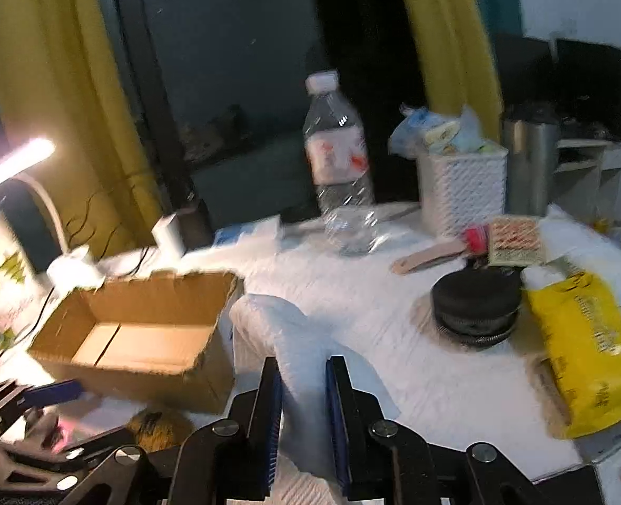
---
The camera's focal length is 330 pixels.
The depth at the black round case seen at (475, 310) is 0.232 m.
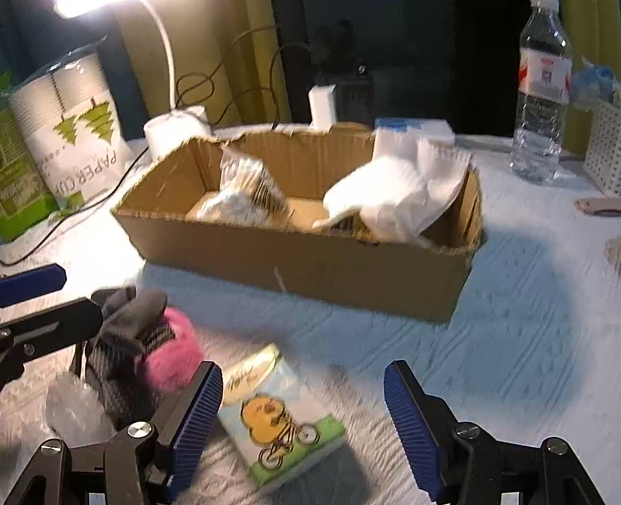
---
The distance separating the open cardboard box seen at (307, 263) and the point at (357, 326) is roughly 0.051 m.
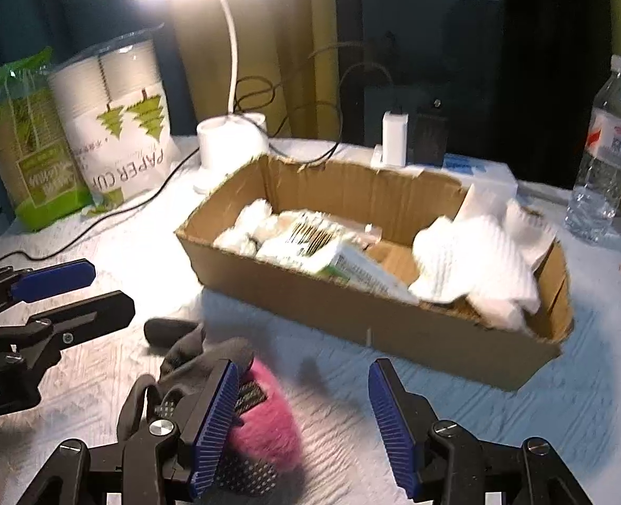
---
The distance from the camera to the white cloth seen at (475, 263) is 0.185 m.
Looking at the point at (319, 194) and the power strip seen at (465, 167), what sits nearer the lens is the point at (319, 194).
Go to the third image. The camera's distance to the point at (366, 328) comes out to 0.192 m.
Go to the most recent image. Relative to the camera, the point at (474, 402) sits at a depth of 0.171 m.
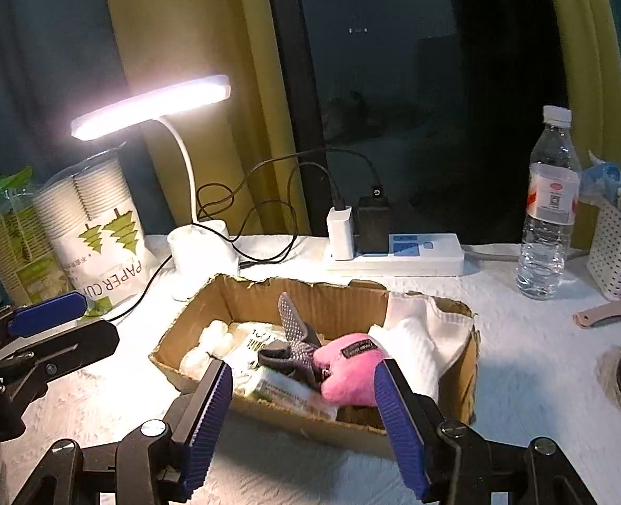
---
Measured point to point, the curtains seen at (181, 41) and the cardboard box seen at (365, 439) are 0.600 m apart.
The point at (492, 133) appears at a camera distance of 0.715 m.
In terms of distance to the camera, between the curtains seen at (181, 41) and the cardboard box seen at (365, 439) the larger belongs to the curtains.
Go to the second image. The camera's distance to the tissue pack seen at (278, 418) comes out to 0.131 m.
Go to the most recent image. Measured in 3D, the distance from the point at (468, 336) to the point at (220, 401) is 0.200 m.
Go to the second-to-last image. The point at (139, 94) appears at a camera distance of 0.328 m.
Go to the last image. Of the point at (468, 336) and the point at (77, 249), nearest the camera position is the point at (468, 336).
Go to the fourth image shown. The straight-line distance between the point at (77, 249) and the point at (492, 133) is 0.927 m.
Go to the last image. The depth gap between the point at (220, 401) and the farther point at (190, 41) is 0.343 m.
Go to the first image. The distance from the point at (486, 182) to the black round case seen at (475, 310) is 0.198 m.
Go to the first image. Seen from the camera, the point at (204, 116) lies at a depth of 0.769 m.
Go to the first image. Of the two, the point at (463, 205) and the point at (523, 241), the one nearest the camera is the point at (523, 241).
